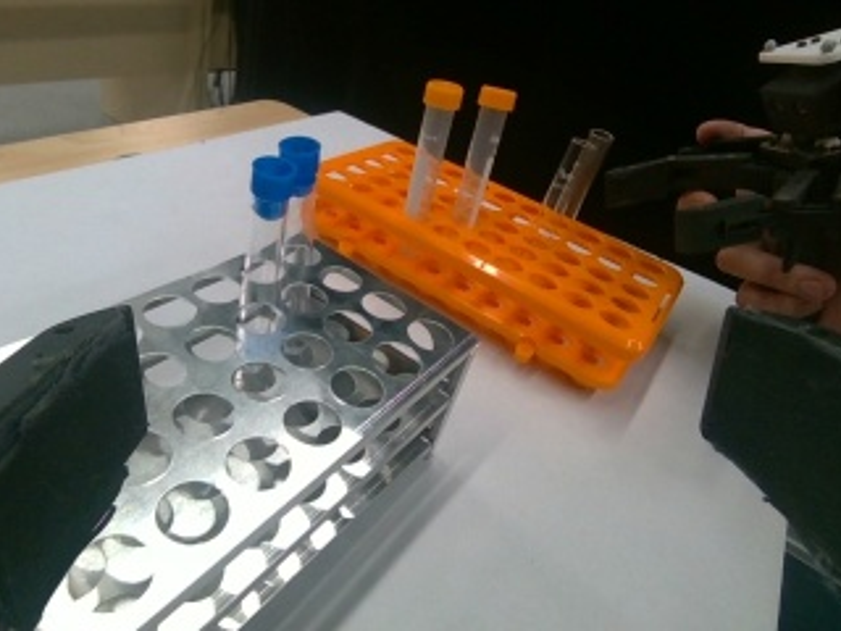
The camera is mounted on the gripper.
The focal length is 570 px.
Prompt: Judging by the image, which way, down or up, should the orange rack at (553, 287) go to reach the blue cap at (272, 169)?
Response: up

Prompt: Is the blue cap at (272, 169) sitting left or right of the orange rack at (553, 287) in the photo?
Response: left

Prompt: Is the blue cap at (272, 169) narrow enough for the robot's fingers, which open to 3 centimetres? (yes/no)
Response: Yes.

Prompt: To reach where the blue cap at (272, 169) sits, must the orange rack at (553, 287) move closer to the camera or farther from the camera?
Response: closer

